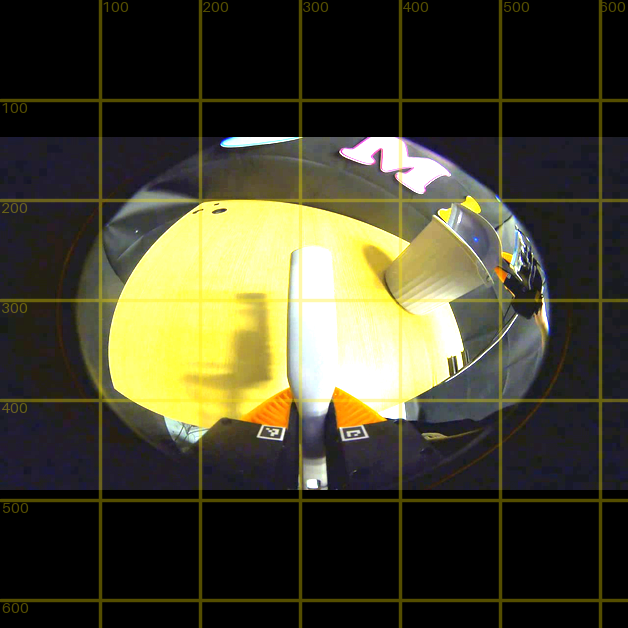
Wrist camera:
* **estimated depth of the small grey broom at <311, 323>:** 10 cm
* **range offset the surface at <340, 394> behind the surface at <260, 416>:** 3 cm
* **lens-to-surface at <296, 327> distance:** 10 cm
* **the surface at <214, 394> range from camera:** 16 cm
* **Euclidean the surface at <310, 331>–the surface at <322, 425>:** 8 cm
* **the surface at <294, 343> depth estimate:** 10 cm
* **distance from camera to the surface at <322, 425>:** 8 cm
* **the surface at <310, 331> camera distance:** 10 cm
